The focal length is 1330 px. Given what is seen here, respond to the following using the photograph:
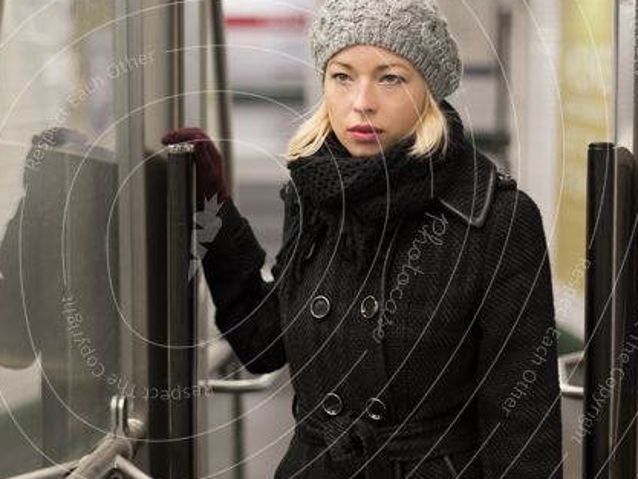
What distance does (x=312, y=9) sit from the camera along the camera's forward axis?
189 cm

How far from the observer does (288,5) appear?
6.35 ft

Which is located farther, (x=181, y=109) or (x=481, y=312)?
(x=181, y=109)

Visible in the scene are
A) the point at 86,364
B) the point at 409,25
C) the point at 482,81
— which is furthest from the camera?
the point at 482,81

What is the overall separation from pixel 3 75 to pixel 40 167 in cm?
9

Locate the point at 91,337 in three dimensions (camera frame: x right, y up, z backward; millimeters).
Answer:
(-244, -105, -1407)

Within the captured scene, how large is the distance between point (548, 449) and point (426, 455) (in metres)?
0.11

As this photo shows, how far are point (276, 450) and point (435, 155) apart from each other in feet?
4.35

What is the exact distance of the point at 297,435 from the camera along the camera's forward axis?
1.31 meters

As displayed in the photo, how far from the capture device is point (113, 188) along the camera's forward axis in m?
1.44

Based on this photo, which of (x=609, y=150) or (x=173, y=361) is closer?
(x=609, y=150)

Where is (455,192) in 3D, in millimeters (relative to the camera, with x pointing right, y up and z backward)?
(122, 43, -1214)

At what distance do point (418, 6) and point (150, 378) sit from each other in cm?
55

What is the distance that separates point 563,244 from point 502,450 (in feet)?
2.88

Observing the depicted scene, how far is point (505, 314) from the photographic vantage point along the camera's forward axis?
1.20 metres

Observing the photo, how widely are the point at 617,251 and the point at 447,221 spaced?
175mm

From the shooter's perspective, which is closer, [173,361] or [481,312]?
[481,312]

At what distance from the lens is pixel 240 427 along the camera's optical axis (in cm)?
227

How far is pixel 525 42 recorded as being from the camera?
2.01 meters

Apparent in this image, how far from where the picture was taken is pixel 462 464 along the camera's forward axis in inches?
49.1

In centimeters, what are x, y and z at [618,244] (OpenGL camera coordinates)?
(28, 0, -128)

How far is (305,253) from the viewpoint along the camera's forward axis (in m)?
1.30

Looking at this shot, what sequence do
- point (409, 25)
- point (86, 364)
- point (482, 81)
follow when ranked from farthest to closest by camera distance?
point (482, 81) → point (86, 364) → point (409, 25)
